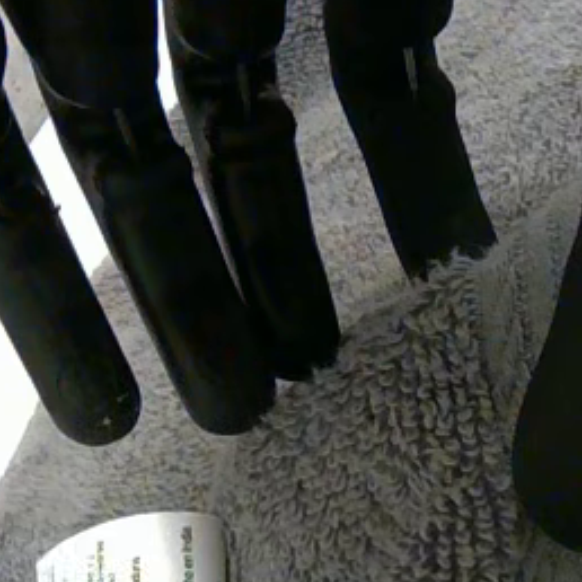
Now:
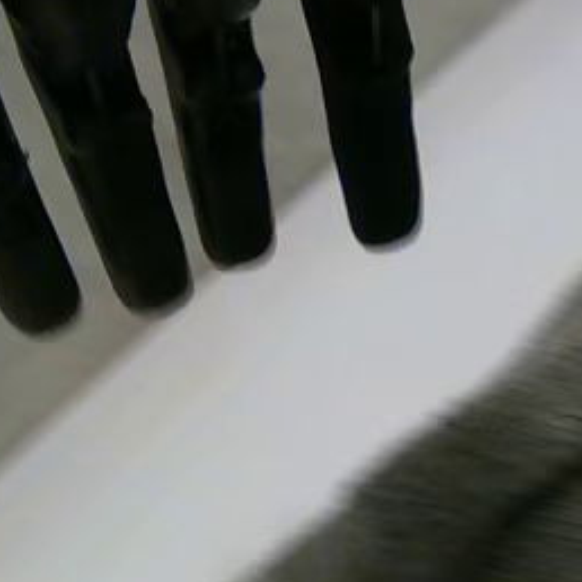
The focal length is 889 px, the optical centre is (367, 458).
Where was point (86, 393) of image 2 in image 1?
out of view
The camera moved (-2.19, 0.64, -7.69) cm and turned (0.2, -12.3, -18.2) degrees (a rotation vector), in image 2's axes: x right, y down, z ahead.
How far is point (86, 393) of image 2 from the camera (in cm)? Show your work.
Match in image 1: out of view, so can't triangulate
Depth by eye ≈ 59.5 cm
